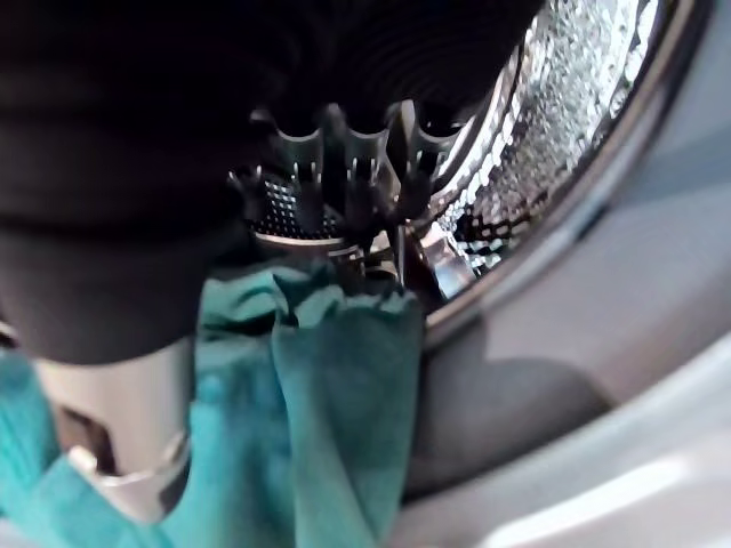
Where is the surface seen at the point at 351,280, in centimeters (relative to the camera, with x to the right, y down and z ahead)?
(-0.2, -0.5, 13.0)

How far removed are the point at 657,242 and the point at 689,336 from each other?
24 millimetres

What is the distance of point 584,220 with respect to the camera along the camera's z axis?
10.5 cm

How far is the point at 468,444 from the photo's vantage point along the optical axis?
0.11m

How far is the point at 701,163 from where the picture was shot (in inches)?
3.28

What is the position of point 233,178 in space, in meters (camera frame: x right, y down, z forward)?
(-0.022, -0.020, 0.062)

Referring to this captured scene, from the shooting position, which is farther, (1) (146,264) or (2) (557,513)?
(2) (557,513)

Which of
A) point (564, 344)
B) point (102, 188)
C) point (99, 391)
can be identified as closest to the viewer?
point (102, 188)

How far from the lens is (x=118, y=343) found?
0.220 ft

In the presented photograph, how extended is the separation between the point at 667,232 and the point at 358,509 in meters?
0.10

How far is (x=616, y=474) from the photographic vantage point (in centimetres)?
8.1

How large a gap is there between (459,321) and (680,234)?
0.06 meters

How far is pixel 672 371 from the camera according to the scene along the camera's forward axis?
0.08 metres

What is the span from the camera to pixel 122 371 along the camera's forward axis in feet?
0.23

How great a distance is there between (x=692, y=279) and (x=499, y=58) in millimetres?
65

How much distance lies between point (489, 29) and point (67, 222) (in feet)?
0.25

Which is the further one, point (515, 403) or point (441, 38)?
point (515, 403)

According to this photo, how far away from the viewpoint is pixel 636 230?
0.308ft

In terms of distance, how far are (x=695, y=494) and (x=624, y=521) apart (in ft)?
0.05

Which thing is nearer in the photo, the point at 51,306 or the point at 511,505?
the point at 51,306

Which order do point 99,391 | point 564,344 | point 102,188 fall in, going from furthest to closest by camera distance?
point 564,344
point 99,391
point 102,188

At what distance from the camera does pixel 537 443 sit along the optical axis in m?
0.10

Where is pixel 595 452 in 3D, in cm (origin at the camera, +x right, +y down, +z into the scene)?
(5.6, 3.7, 8.4)
